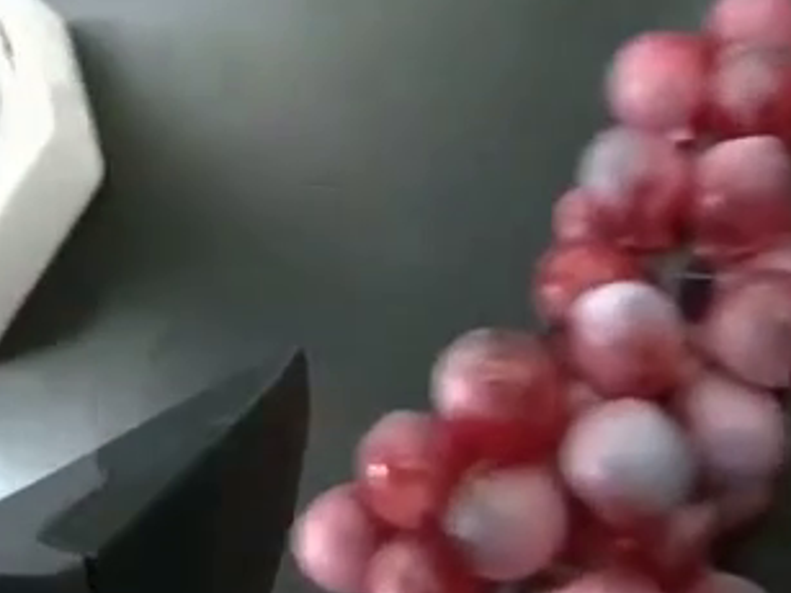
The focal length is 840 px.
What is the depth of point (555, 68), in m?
0.19
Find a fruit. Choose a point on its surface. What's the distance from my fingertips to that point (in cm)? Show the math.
Where the fingertips would meet: pixel (553, 385), depth: about 11.0 cm
Fruit: pixel (501, 385), depth: about 12.3 cm
Ahead = object depth - fingertip depth = 12.3 - 11.0 = 1.3 cm
Right of the fingertips: about -0.6 cm
Down from the fingertips: about 0.2 cm
Total distance = sqrt(ahead^2 + right^2 + down^2) = sqrt(1.3^2 + (-0.6)^2 + 0.2^2) = 1.4 cm
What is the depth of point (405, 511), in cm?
12.8
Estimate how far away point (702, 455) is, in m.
0.12
